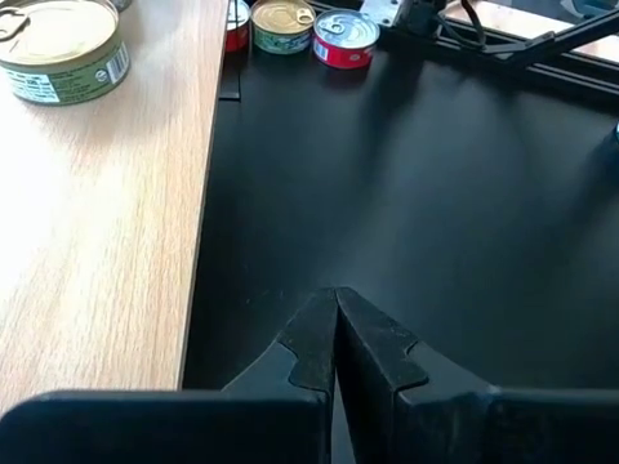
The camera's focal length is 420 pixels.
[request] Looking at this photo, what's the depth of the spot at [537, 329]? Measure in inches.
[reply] 15.2 inches
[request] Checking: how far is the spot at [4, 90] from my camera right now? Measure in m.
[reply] 0.276 metres
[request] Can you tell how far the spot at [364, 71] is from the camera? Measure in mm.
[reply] 562 millimetres
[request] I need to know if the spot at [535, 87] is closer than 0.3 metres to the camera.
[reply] no
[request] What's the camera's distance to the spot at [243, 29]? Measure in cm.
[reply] 54.4 centimetres
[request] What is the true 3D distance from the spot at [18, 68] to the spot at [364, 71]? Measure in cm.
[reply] 41.6 centimetres
